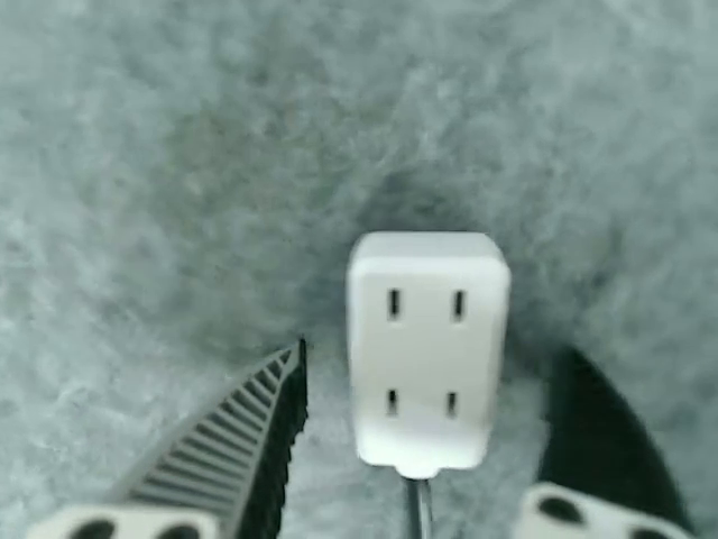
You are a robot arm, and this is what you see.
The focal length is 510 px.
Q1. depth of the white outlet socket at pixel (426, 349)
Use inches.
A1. About 3.9 inches.

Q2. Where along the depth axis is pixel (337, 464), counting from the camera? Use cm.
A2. About 13.9 centimetres.

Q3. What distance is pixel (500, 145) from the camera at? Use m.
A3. About 0.104 metres.

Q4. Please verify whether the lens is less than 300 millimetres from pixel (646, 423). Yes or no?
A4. Yes.

